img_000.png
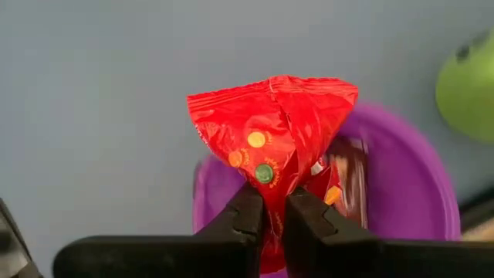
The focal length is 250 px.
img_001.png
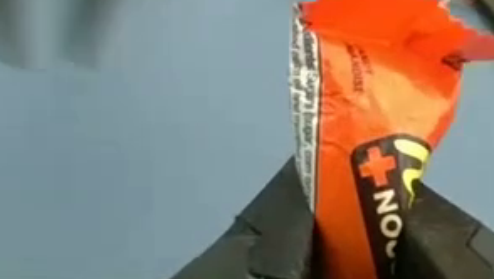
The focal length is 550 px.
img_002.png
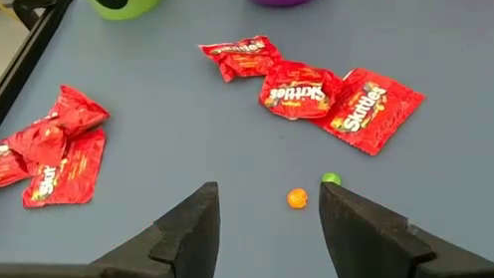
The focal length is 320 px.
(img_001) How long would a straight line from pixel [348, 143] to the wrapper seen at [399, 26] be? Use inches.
0.9 in
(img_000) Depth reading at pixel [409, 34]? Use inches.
10.4 in
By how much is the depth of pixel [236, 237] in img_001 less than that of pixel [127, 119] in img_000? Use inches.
9.6 in
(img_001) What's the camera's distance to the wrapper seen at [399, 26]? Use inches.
3.5 in
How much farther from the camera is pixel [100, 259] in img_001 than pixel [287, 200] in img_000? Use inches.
8.5 in
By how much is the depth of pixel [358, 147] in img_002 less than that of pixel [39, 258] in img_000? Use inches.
2.5 in
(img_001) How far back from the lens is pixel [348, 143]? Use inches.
3.3 in
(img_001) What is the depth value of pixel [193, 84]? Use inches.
15.5 in
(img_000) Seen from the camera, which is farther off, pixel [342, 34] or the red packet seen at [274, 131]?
pixel [342, 34]
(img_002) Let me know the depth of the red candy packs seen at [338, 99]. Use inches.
12.1 in
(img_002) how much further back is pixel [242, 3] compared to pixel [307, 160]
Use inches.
6.3 in
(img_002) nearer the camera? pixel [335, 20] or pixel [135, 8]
pixel [335, 20]
